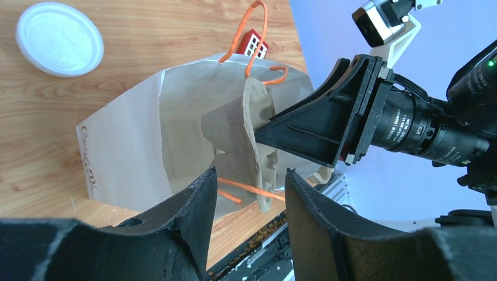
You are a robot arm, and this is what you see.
How big is the gap between the gripper tips and the white lid? Reply in plain English.
Approximately 36.1 centimeters.
